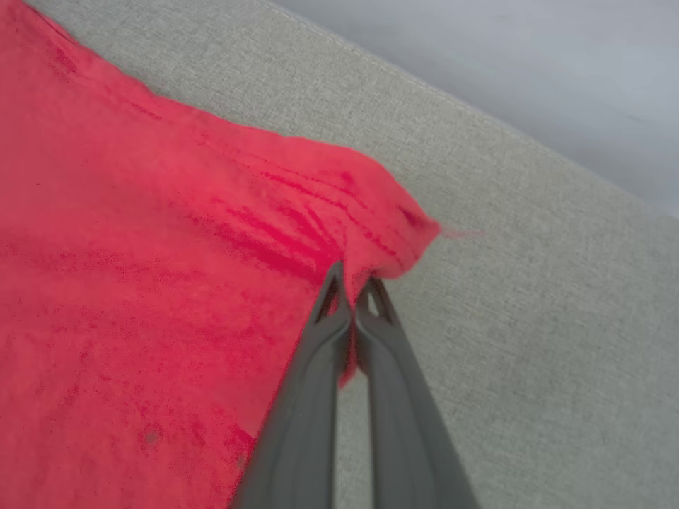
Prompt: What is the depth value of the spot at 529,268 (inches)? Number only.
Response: 7.4

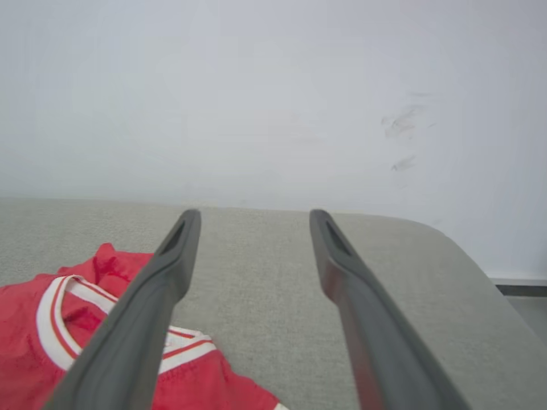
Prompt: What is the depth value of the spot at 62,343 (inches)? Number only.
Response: 7.4

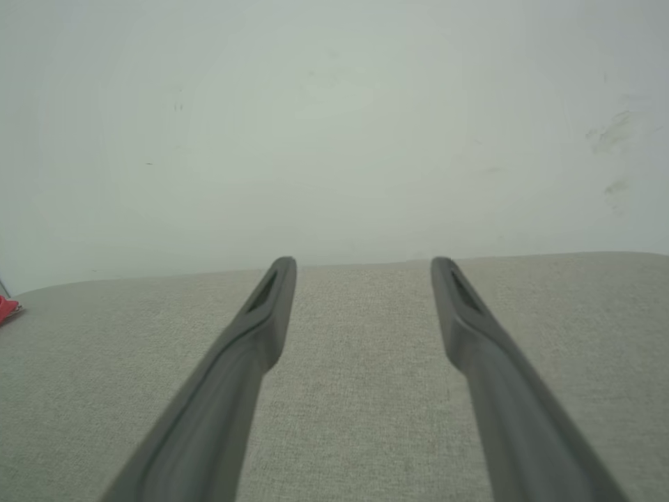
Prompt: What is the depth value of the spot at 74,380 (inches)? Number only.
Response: 13.8

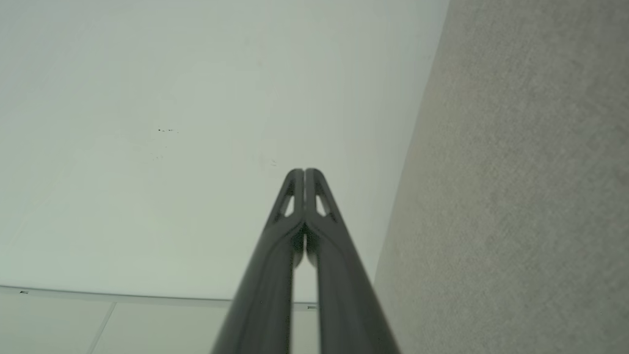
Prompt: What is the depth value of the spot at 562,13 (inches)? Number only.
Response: 6.2

